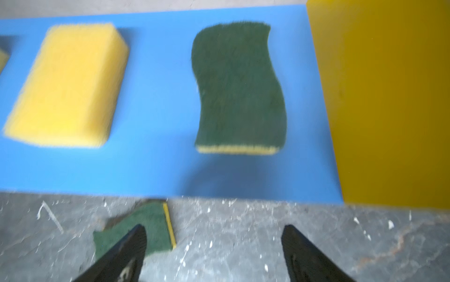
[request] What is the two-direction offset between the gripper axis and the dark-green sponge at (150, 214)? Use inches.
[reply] 3.8 left, 4.5 down
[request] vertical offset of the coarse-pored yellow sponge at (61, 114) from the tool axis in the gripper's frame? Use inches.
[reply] 1.9 up
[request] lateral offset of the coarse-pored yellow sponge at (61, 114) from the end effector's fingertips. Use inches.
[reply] 4.8 left
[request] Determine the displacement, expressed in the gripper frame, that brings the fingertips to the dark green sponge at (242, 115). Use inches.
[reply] 0.9 right, 2.0 up, 2.0 forward
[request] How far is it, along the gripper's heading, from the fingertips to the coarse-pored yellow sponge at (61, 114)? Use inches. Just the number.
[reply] 2.5
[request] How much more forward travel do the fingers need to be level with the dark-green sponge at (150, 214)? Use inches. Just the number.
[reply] 4.2
